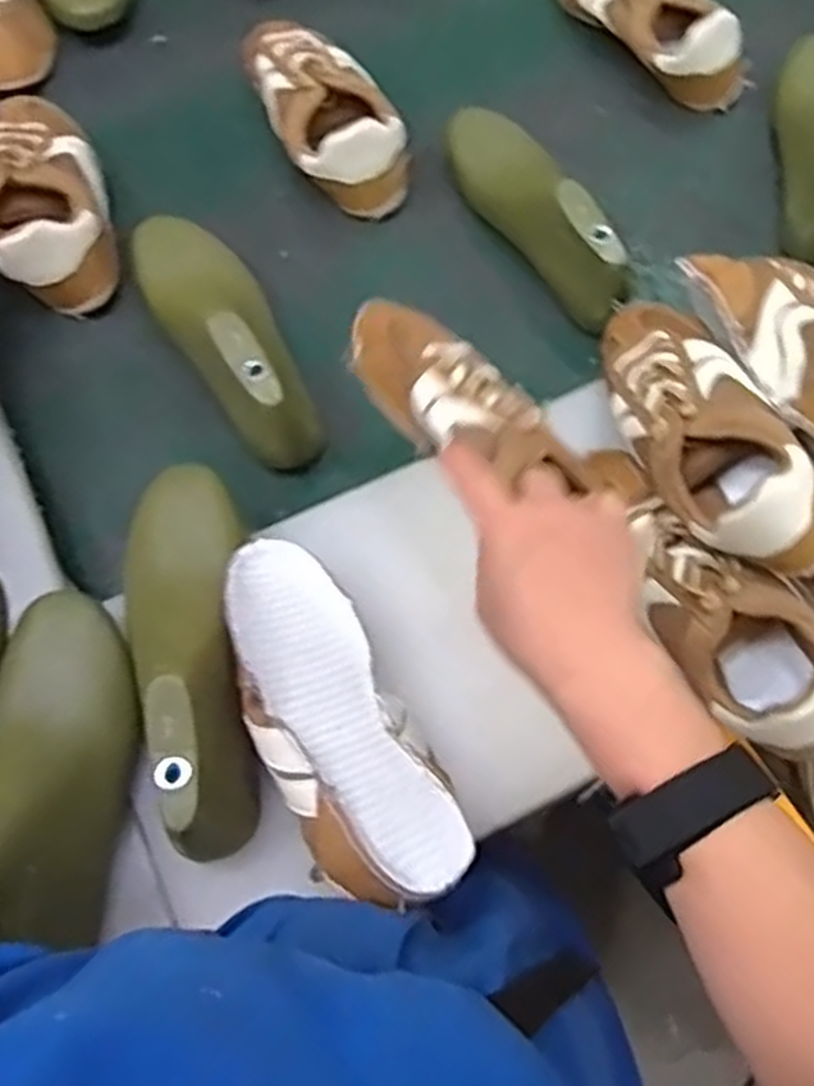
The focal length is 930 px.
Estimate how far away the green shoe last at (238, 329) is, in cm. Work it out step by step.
Opposite edges: (145, 218), (318, 458)
True size ≈ 21.9 cm
Size in the image = √((318 - 145)² + (458 - 218)²) = 296 px
Distance from the camera = focal length · true size / size in the image = 930 · 21.9 / 296 = 68.8 cm
